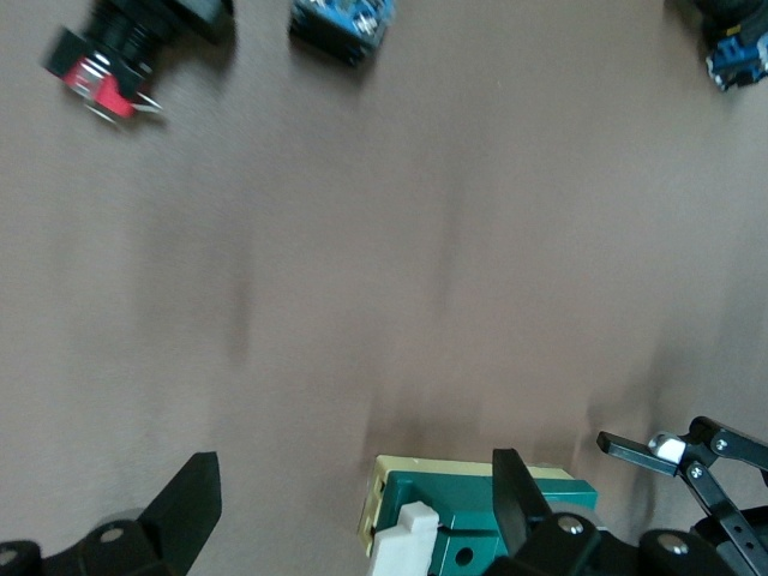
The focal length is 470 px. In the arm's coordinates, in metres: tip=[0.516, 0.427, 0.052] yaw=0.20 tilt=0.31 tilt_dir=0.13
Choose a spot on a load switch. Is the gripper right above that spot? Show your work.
Load switch: at (479, 523)
Going straight down, the gripper lands at: (328, 408)
Offset right in the image ≈ 0.053 m
Offset up in the image ≈ -0.040 m
Image right, in the arm's axes = (cos(yaw), sin(yaw)) = (cos(0.20), sin(0.20)) = (0.980, 0.199)
Image up, in the arm's axes = (-sin(yaw), cos(yaw)) = (-0.199, 0.980)
Move = offset right · image right + offset up · image up = 0.053 · (0.980, 0.199) + (-0.040) · (-0.199, 0.980) = (0.060, -0.029) m
New position = tip + move = (0.516, 0.427) + (0.060, -0.029) = (0.576, 0.398) m
Length of the move = √(0.060² + (-0.029)²) = 0.067 m
Lined up (within 0.02 m)? 0.067 ≥ 0.02, so no
